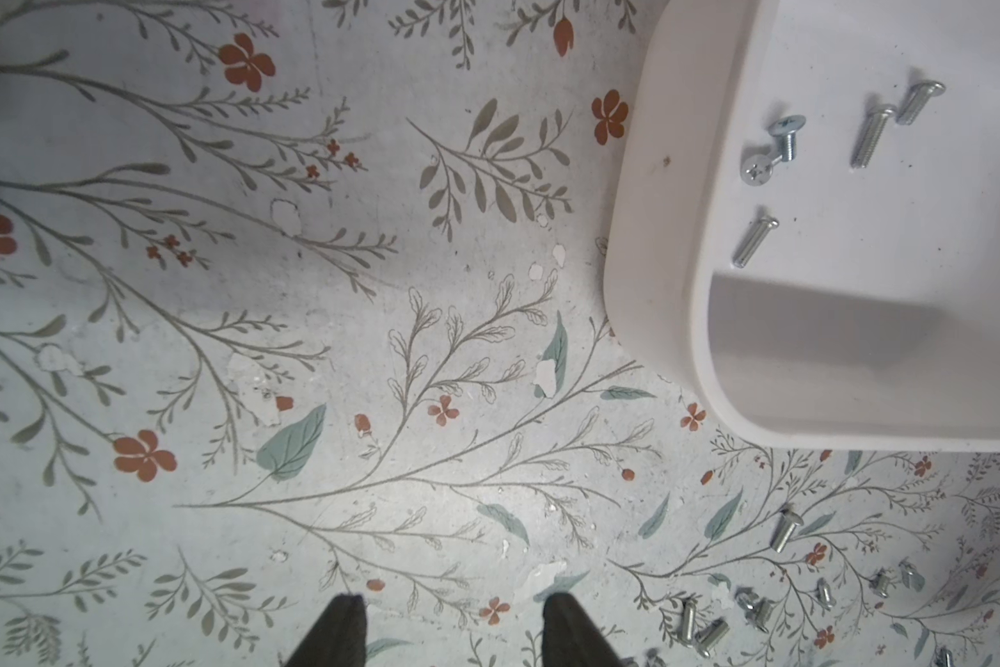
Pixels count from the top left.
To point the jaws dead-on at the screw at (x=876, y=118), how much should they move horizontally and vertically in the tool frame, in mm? right by 177mm; up by 96mm
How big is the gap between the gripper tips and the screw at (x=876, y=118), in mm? roughly 251mm
